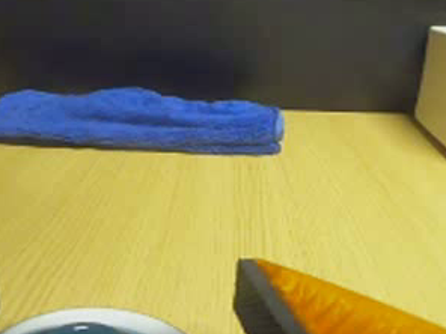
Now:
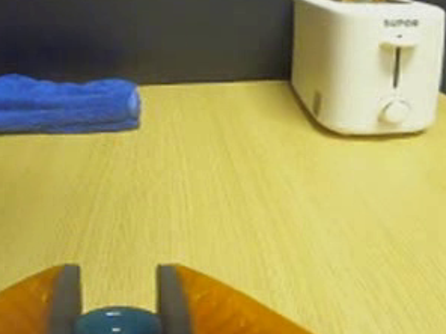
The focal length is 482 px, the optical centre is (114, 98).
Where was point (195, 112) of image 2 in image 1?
[329, 139]
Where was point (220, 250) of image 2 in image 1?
[406, 282]
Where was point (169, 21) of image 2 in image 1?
[309, 44]
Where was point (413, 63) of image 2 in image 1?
out of view
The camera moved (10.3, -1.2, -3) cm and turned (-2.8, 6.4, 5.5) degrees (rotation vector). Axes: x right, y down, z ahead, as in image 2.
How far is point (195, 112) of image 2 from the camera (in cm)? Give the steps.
Match in image 1: (329, 139)
Lens distortion: too large to triangulate
Depth by eye ≈ 58.9 cm
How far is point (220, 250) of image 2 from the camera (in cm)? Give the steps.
Match in image 1: (406, 282)
Lens distortion: too large to triangulate
Depth by eye ≈ 31.5 cm
